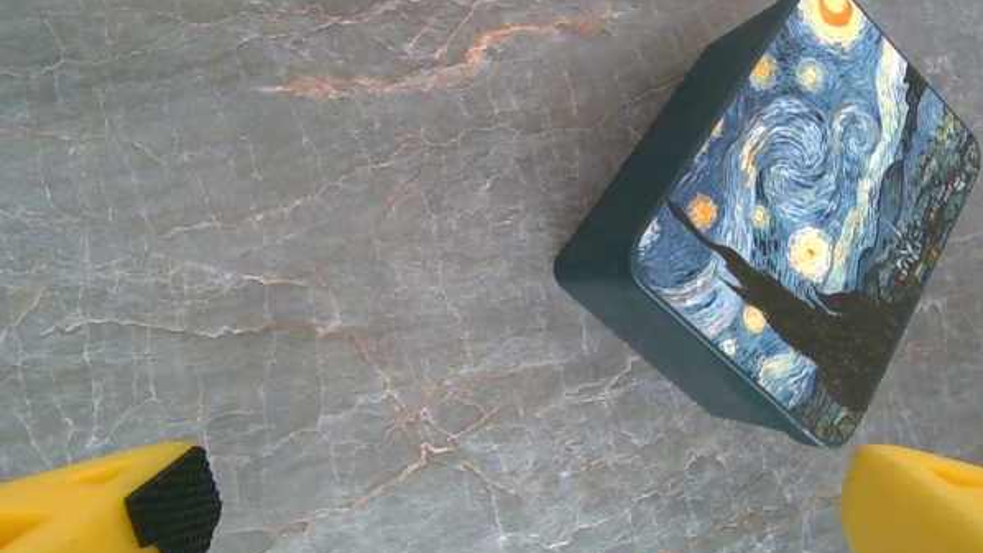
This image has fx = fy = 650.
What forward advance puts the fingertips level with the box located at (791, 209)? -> 17.5 cm
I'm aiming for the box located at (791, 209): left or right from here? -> right
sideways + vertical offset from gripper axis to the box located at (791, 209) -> 10.8 cm to the right, then 3.4 cm down
